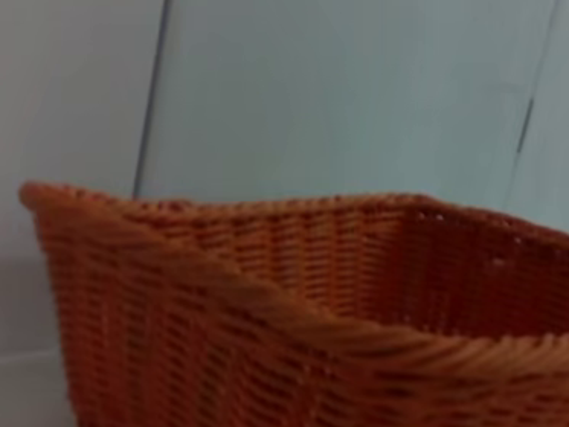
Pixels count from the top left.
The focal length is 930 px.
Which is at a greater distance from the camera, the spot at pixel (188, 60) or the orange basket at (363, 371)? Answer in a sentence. Out of the spot at pixel (188, 60) and the orange basket at (363, 371), the one further from the camera is the spot at pixel (188, 60).
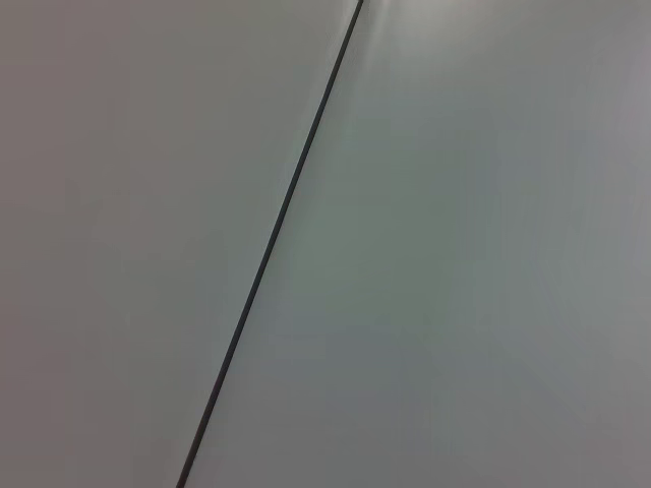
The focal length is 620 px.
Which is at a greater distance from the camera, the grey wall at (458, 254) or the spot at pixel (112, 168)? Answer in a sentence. Out of the grey wall at (458, 254) and the spot at pixel (112, 168), the one further from the camera is the grey wall at (458, 254).
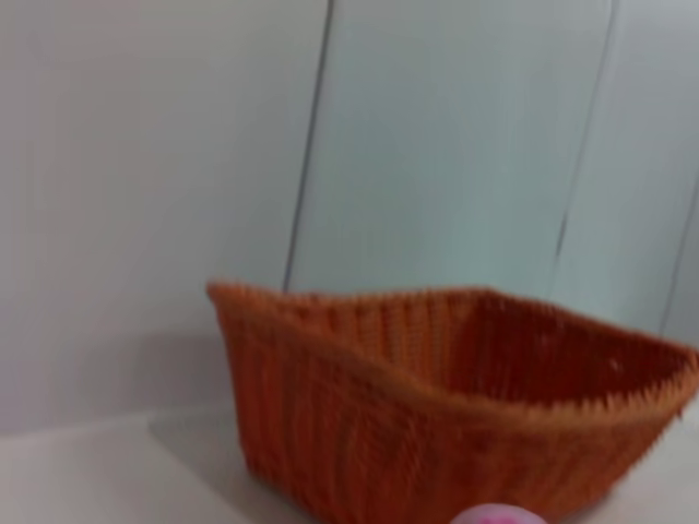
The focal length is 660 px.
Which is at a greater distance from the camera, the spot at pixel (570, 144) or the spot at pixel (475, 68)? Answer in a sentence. Out of the spot at pixel (570, 144) and the spot at pixel (475, 68), the one further from the camera is the spot at pixel (570, 144).
